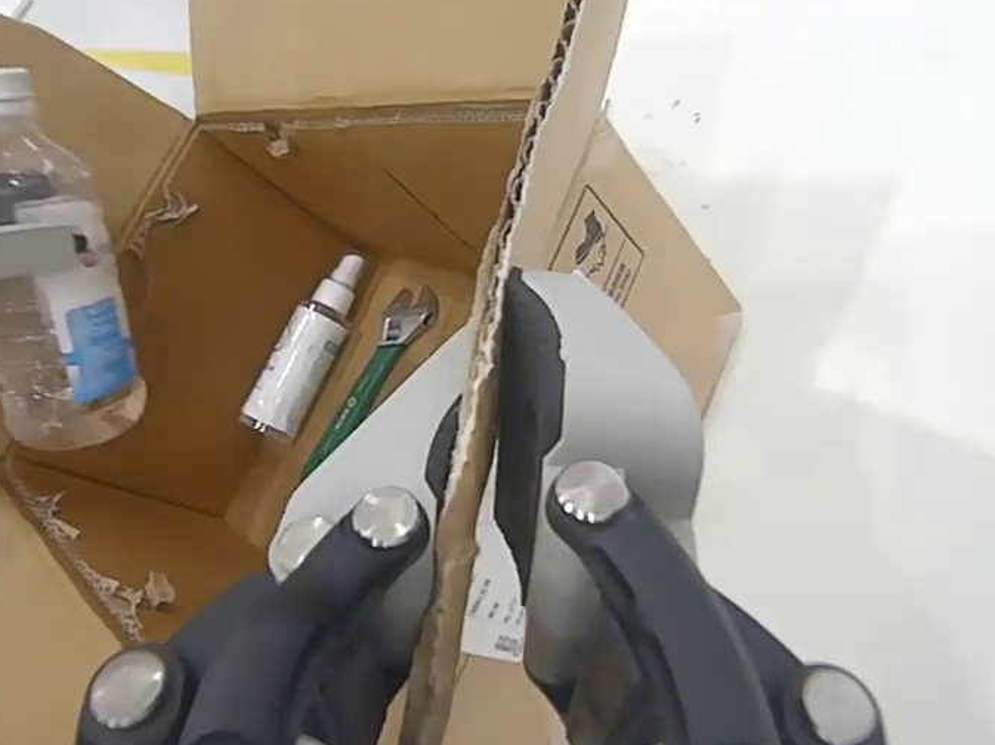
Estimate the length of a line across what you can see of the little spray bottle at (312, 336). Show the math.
Actual size ≈ 12.1 cm
Endpoints: (263, 432), (356, 254)
Apparent size = √((356 - 263)² + (432 - 254)²) = 201 px
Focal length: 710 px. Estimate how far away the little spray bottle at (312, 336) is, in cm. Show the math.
Distance from the camera = focal length × actual size / apparent size = 710 × 12.1 / 201 = 42.7 cm
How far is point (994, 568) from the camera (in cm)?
25.0
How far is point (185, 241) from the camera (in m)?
0.391
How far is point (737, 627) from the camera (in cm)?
7.6
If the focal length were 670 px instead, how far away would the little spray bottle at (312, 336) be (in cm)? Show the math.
Distance from the camera = focal length × actual size / apparent size = 670 × 12.1 / 201 = 40.3 cm
